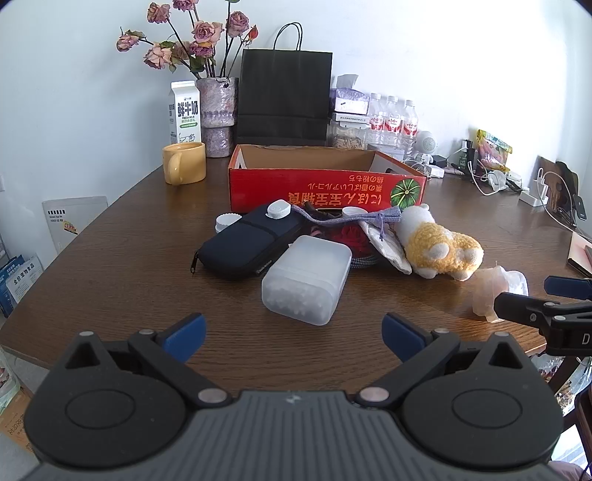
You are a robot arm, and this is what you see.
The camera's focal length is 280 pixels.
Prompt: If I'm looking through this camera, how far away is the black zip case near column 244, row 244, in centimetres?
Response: 29.7 centimetres

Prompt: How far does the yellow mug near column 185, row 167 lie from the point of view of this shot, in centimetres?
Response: 52.7 centimetres

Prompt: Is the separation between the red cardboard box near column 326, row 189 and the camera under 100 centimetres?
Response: yep

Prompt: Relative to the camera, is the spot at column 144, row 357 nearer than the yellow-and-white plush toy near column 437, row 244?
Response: yep

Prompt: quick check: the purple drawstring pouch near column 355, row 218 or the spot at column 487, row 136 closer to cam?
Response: the purple drawstring pouch near column 355, row 218

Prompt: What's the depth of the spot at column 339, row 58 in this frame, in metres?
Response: 0.720 metres

